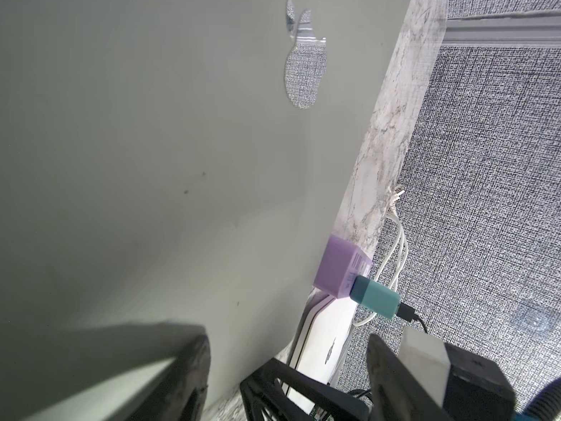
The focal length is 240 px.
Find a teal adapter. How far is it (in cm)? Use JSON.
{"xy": [376, 298], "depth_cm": 24.7}
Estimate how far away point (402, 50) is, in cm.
22.9
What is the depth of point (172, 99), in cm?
5.5
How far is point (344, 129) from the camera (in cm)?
14.5
